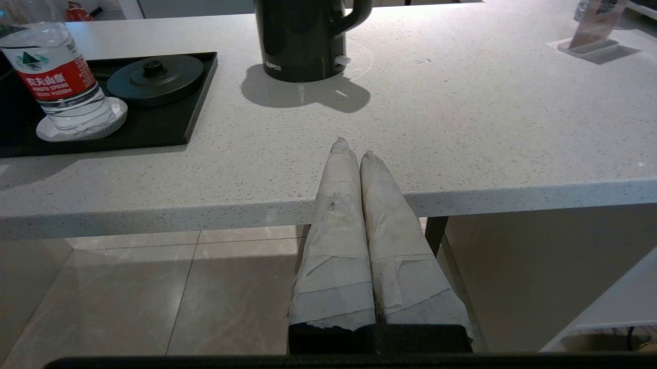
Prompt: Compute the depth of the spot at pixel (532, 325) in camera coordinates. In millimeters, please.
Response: 714 millimeters

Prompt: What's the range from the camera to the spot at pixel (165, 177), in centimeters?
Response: 33.6 centimeters

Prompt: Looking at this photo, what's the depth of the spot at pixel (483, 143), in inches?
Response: 14.1 inches

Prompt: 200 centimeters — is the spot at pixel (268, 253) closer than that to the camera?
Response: yes

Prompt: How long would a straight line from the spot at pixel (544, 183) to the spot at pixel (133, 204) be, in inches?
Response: 15.7 inches

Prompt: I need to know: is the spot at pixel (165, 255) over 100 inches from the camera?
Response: no

